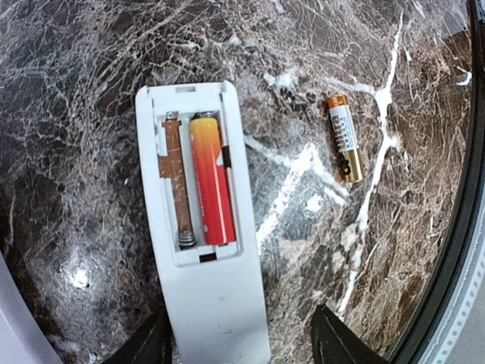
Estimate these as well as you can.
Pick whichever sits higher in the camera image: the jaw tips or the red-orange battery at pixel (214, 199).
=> the red-orange battery at pixel (214, 199)
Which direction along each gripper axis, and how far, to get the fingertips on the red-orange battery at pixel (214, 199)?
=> 0.009 m to the left, 0.048 m up, 0.012 m forward
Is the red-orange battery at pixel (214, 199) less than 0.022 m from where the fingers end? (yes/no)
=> no
